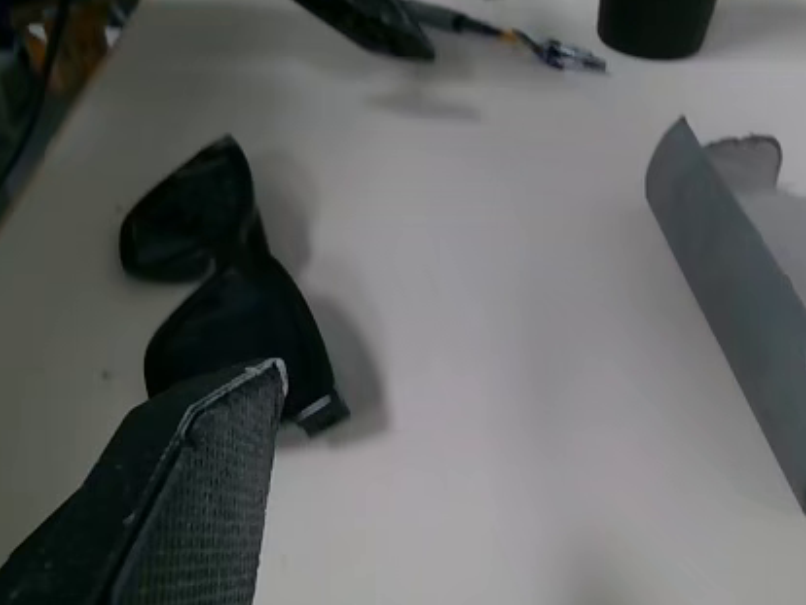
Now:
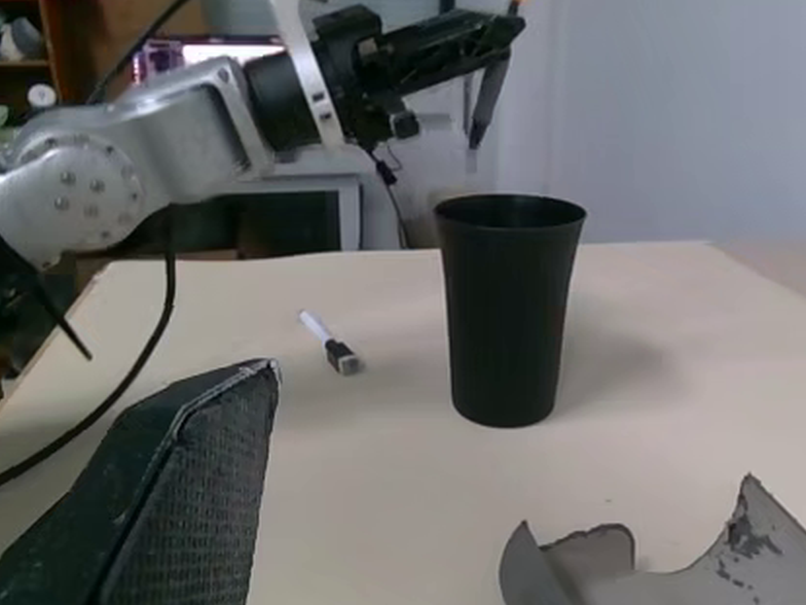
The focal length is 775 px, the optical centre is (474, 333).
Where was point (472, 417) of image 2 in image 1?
[616, 46]
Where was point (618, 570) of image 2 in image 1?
[760, 187]
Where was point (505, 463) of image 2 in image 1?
[649, 92]
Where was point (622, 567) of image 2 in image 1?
[765, 184]
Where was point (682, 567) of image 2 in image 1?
out of view
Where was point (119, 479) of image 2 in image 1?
on the gripper
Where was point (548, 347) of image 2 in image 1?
out of view
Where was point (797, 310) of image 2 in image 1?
out of view
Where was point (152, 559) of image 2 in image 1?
on the gripper
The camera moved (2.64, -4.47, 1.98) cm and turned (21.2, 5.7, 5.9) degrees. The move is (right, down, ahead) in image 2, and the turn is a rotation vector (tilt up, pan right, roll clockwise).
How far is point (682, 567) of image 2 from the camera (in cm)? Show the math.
In image 1: out of view, so can't triangulate
Estimated depth ≈ 31.8 cm
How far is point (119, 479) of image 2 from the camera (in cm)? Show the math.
In image 1: it moves with the camera, so can't triangulate
Estimated depth ≈ 6.5 cm
